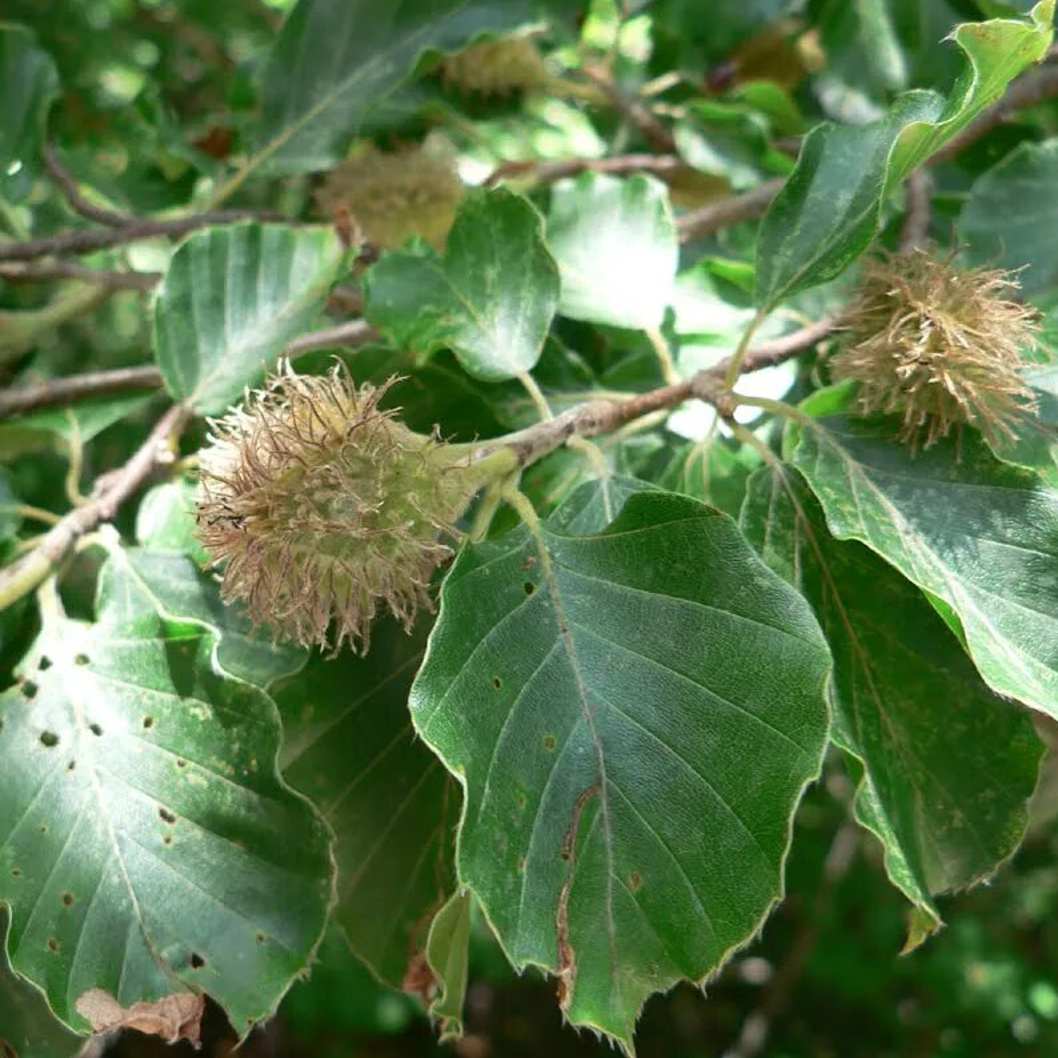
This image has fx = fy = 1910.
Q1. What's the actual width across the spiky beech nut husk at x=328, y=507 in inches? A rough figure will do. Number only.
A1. 1

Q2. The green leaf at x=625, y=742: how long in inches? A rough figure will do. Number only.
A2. 2

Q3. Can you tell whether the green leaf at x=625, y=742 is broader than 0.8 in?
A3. Yes.

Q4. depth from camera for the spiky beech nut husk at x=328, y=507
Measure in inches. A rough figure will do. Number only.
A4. 8

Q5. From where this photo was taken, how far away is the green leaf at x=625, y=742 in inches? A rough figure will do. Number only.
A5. 8

